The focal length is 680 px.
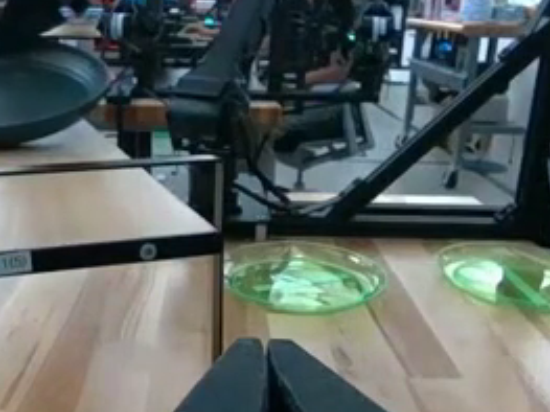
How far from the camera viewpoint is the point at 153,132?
1.764 metres

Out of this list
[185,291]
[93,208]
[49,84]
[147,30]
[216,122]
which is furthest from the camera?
[147,30]

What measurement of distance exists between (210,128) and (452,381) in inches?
14.56

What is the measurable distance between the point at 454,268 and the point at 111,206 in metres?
0.438

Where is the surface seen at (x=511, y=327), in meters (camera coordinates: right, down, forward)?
(0.194, 0.101, 0.574)

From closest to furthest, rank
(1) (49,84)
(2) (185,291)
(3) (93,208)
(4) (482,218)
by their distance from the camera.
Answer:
(3) (93,208)
(1) (49,84)
(2) (185,291)
(4) (482,218)

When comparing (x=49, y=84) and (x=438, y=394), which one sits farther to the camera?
(x=49, y=84)

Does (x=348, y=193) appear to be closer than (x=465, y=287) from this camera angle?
No

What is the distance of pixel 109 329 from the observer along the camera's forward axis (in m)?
0.524

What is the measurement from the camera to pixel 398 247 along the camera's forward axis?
2.447ft

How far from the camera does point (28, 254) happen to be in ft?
0.908

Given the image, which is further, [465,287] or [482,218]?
[482,218]

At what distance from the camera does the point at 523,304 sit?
0.619 meters

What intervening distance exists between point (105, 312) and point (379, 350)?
22.5 cm

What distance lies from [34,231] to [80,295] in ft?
0.986

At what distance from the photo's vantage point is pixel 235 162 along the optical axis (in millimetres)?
746

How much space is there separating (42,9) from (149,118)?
3.939 feet

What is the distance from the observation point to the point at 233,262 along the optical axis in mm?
671

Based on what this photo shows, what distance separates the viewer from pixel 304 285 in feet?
2.058

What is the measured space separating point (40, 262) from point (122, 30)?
4.568ft

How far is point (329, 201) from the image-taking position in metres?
0.779

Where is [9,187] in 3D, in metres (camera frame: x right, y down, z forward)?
(-0.148, -0.011, 0.365)

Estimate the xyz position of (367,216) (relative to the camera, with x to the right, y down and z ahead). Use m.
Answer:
(0.101, 0.013, 0.779)
